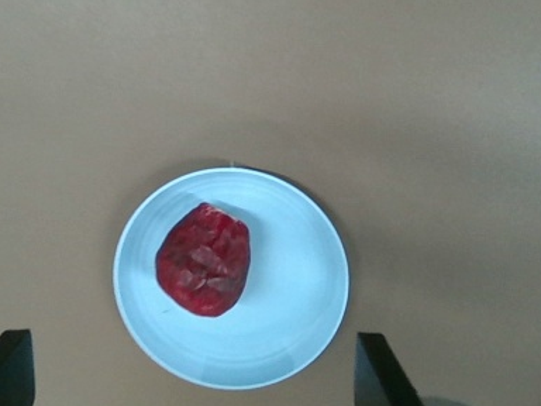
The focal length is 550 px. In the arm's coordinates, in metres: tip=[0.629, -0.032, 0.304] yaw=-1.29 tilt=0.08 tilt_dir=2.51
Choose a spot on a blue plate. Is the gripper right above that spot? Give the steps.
Blue plate: pixel (285, 320)
Spot straight below the gripper: (240, 182)
Error right in the picture ≈ 0.038 m
Error up in the picture ≈ -0.125 m
Picture right, in the arm's axes = (cos(yaw), sin(yaw)) = (cos(-1.29), sin(-1.29)) = (0.277, -0.961)
Picture up, in the arm's axes = (-sin(yaw), cos(yaw)) = (0.961, 0.277)
Move = error right × picture right + error up × picture up = 0.038 × (0.277, -0.961) + (-0.125) × (0.961, 0.277) = (-0.110, -0.071) m
Target = tip + move = (0.629, -0.032) + (-0.110, -0.071) = (0.519, -0.103) m
Length of the move = √((-0.110)² + (-0.071)²) = 0.131 m
Lined up (within 0.02 m)? 0.131 ≥ 0.02, so no
